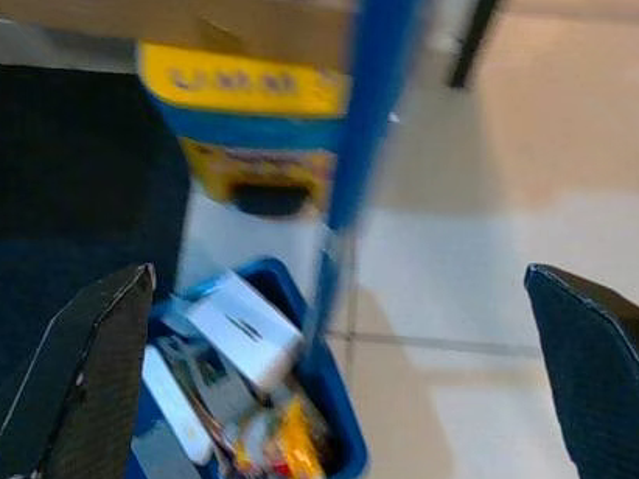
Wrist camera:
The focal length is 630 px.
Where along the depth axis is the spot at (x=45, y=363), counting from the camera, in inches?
Around 3.1 inches
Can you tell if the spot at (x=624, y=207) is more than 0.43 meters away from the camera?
Yep
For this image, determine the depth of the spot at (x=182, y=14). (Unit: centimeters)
Around 56.2 centimeters
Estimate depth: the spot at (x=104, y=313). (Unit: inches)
Around 3.4 inches
